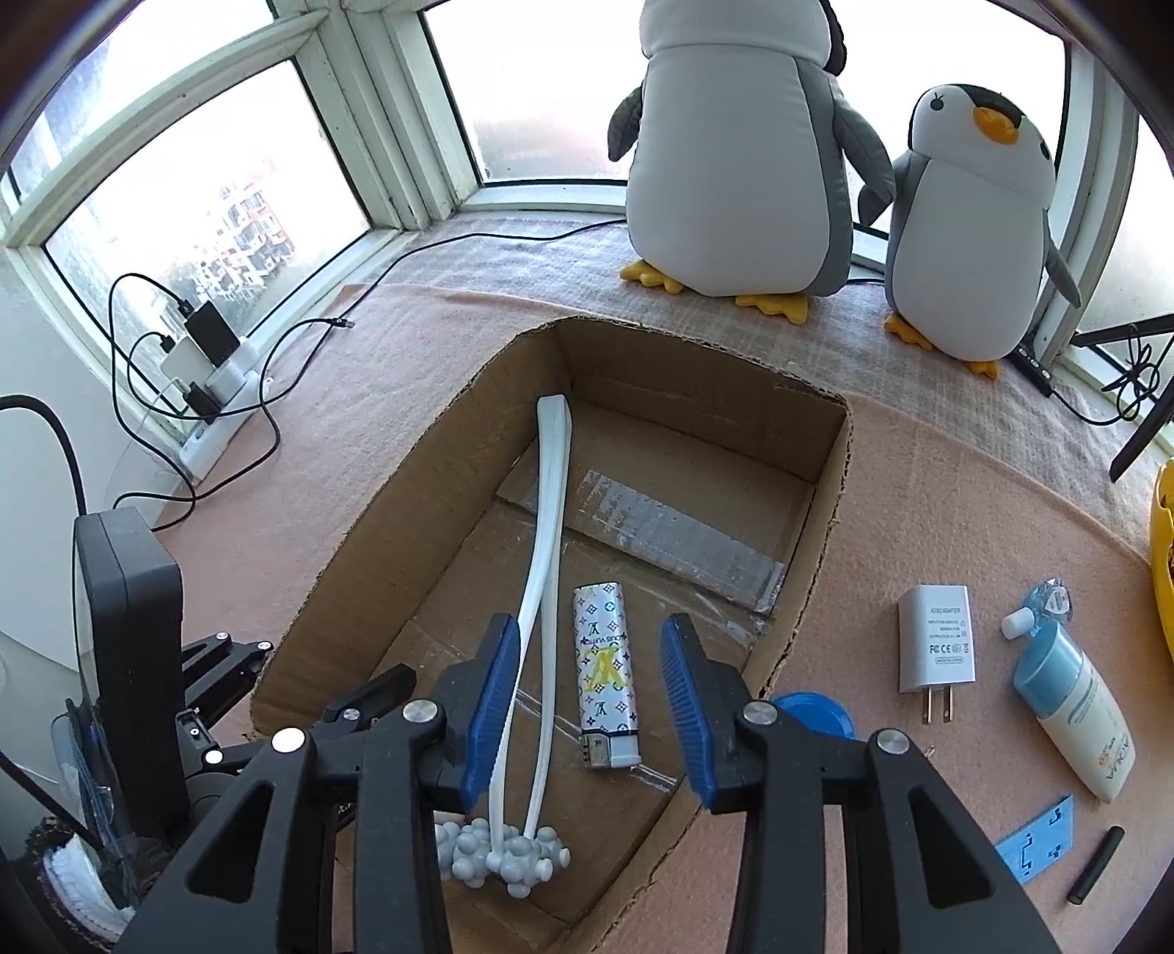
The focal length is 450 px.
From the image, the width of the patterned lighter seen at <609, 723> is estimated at 2 centimeters.
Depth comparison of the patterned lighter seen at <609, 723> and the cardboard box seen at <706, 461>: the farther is the cardboard box.
